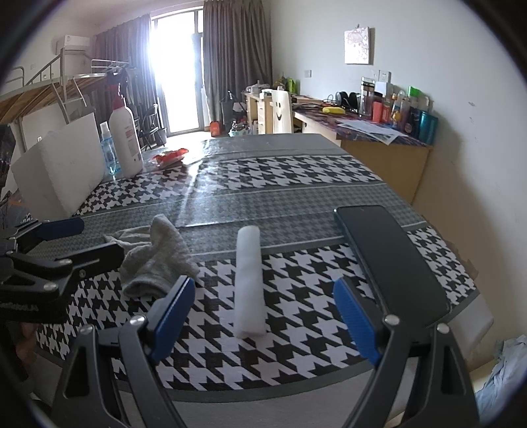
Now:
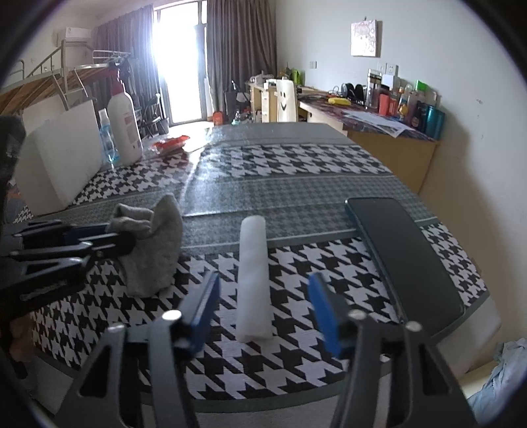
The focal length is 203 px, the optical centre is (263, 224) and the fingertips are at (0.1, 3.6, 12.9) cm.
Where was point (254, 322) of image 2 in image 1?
[249, 320]
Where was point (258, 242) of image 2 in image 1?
[252, 250]
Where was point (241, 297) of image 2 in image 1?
[238, 298]
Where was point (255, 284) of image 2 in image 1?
[250, 287]
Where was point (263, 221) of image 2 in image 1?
[257, 231]
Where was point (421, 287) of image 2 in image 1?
[406, 288]
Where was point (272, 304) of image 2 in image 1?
[266, 304]
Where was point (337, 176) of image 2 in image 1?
[328, 186]
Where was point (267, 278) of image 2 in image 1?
[261, 281]
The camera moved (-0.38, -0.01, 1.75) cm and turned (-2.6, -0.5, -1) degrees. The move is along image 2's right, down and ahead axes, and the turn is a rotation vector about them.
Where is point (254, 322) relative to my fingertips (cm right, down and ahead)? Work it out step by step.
In image 1: (249, 320)
Lens distortion: small
Without the rotation = (249, 320) rotated by (2.6, 0.5, 1) degrees = (249, 309)
Parallax in y = 309 - 322 = -13 px
Pixels from centre = 309 - 224 = 85 px
Depth = (focal length * move down - pixels from centre * move ahead) / parallax = (203 * (-0.01) - 85 * 1.75) / (-13) = (-2.03 - 148.75) / (-13) = -150.78 / (-13) = 11.6 cm
Right of the camera ≈ -0.6 cm
Down from the camera ≈ 6.1 cm
Offset = (right, down, depth) - fingertips = (-0.6, 6.1, 11.6) - (0.1, 3.6, 12.9) = (-0.7, 2.5, -1.3) cm
If I closed now, would that point be between the fingertips? no
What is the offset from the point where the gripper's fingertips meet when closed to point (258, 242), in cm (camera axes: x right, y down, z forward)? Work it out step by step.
In image 1: (252, 250)
Lens distortion: small
Without the rotation = (252, 250) rotated by (2.6, 0.5, 1) degrees = (253, 240)
Parallax in x = 253 - 258 = -5 px, too small to triangulate
Estimated depth ≈ 16.3 cm
Right of the camera = (x - centre x) * depth / focal length = (258 - 263) * 16.3 / 203 = -0.4 cm
Down from the camera = (y - centre y) * depth / focal length = (242 - 224) * 16.3 / 203 = 1.4 cm
Offset = (right, down, depth) - fingertips = (-0.4, 1.4, 16.3) - (0.1, 3.6, 12.9) = (-0.5, -2.2, 3.4) cm
If I closed now, would that point be between the fingertips? no
